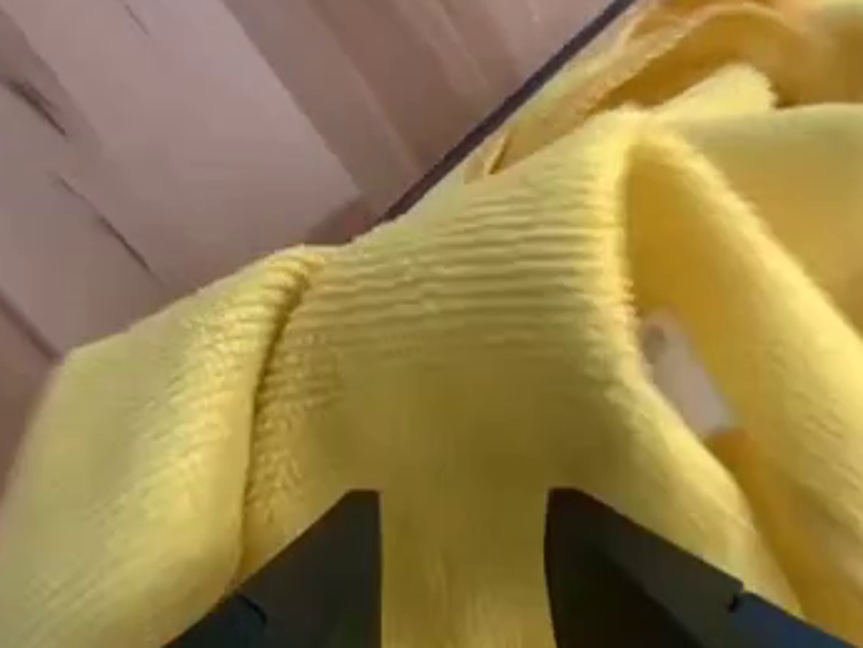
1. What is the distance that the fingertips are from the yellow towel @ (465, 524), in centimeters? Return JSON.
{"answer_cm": 0.4}
